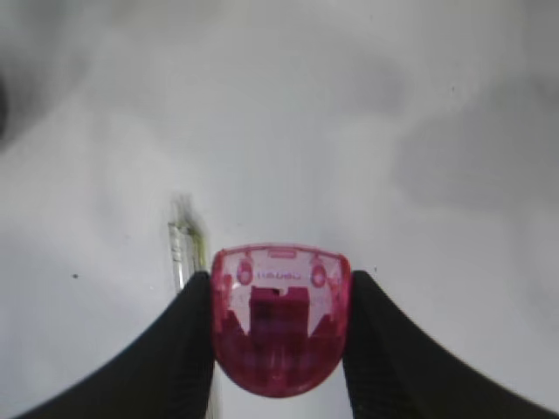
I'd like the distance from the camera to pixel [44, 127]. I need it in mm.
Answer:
227 mm
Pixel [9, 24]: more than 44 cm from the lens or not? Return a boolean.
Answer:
False
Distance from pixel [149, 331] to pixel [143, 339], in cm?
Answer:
0.3 cm
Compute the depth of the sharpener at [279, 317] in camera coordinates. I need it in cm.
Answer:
10.6 cm
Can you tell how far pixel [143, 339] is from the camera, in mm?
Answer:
83 mm
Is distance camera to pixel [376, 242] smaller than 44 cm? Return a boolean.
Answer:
True
